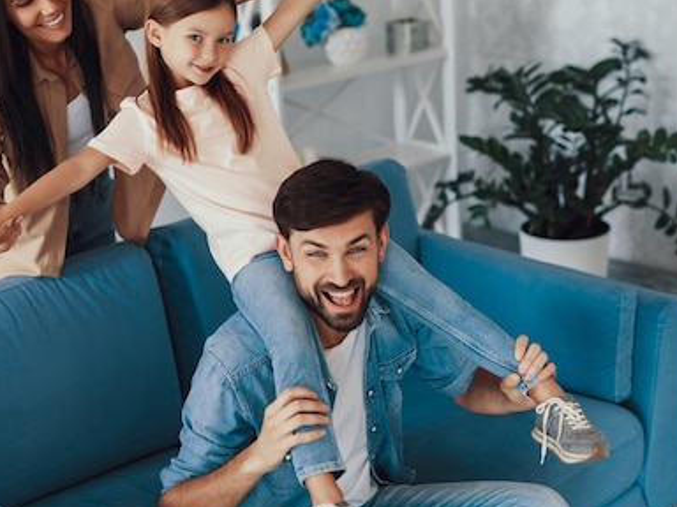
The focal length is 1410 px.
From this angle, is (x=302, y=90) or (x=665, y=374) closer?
(x=665, y=374)

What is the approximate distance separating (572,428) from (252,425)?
558 millimetres

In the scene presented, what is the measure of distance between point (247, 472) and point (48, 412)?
58 cm

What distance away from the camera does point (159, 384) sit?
284 cm

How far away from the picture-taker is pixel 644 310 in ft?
9.69

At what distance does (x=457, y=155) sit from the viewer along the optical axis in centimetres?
501

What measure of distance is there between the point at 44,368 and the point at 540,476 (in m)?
0.97

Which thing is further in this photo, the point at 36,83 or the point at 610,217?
the point at 610,217

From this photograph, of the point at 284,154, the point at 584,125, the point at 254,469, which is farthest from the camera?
the point at 584,125

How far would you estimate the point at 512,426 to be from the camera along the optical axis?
290 cm

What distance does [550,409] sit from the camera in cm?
249

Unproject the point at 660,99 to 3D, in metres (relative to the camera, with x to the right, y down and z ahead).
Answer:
(1.06, -0.51, 4.68)

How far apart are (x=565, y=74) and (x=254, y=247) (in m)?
2.06

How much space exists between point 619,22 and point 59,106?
2.41 meters

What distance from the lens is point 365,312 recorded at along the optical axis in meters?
2.46

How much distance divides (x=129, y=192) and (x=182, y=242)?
0.15m

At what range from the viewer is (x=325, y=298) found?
2.39 meters

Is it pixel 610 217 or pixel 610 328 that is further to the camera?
pixel 610 217

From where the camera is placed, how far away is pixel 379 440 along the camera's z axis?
2.54 metres

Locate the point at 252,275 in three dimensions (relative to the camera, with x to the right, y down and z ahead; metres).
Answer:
(-0.15, 0.04, 2.51)

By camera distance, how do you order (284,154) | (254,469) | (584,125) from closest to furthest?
(254,469) < (284,154) < (584,125)

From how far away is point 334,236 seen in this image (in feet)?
7.63

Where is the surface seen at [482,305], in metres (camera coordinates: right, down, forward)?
(0.33, 0.12, 3.21)
